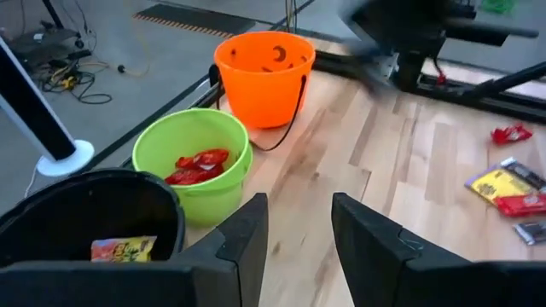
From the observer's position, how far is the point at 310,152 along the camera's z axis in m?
0.51

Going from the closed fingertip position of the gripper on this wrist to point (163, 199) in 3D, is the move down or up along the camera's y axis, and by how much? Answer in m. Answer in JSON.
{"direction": "down", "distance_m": 0.027}

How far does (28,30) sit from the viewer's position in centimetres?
275.2

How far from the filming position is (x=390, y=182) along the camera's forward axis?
457mm

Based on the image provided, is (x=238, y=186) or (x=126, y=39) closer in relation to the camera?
(x=238, y=186)

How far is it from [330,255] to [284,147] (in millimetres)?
218

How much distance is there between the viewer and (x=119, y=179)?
0.990 ft

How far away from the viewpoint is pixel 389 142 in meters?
0.52

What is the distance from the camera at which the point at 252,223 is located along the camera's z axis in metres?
0.08

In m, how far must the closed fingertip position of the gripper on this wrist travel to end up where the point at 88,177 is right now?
0.28

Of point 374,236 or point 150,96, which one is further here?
point 150,96

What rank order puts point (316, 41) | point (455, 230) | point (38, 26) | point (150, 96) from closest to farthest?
point (455, 230) < point (316, 41) < point (150, 96) < point (38, 26)

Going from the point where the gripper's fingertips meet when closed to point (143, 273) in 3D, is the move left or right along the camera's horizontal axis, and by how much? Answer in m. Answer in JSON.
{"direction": "left", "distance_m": 0.027}

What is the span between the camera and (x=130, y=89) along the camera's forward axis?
221.7 cm

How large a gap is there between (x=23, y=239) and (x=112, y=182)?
93 mm

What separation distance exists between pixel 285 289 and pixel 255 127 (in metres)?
0.31

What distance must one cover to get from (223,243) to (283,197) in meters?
0.38

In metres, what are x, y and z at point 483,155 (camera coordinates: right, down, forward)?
(0.379, -0.001, 0.499)

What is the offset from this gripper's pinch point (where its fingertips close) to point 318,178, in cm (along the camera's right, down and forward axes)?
(6.2, 1.9, 35.4)

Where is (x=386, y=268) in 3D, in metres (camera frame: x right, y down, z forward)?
(0.026, 0.026, 0.063)

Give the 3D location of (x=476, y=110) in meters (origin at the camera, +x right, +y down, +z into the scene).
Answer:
(0.436, -0.099, 0.593)

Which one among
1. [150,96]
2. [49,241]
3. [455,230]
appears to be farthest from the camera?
[150,96]

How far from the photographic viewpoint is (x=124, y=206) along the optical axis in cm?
32.7

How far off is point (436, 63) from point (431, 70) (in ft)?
0.31

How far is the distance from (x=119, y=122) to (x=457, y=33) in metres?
1.98

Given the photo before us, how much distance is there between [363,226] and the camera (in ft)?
0.25
